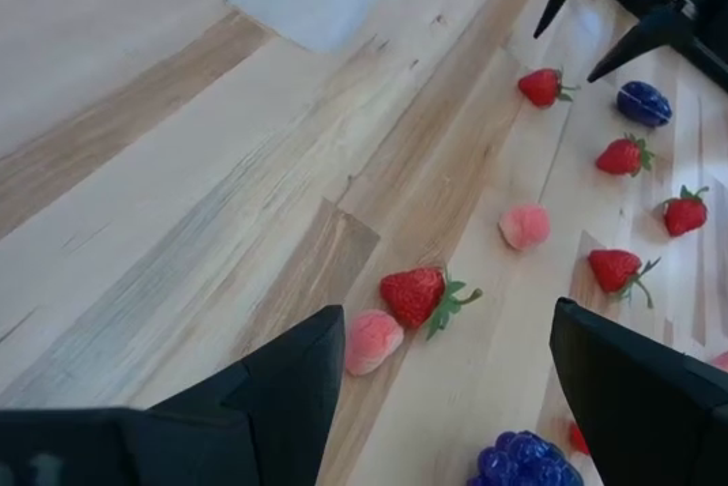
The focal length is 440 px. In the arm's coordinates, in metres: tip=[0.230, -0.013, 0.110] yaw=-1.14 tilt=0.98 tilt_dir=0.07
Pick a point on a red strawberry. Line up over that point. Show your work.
Red strawberry: at (686, 215)
Where the gripper would land: (304, 408)
Offset right in the image ≈ 0.309 m
Offset up in the image ≈ 0.182 m
Image right, in the arm's axes = (cos(yaw), sin(yaw)) = (cos(-1.14), sin(-1.14)) = (0.418, -0.909)
Image up, in the arm's axes = (-sin(yaw), cos(yaw)) = (0.909, 0.418)
Move = offset right × image right + offset up × image up = 0.309 × (0.418, -0.909) + 0.182 × (0.909, 0.418) = (0.295, -0.205) m
Goal = tip + move = (0.230, -0.013) + (0.295, -0.205) = (0.525, -0.218) m
Length of the move = √(0.295² + (-0.205)²) = 0.359 m
Lined up already (within 0.02 m)? 0.359 ≥ 0.02, so no
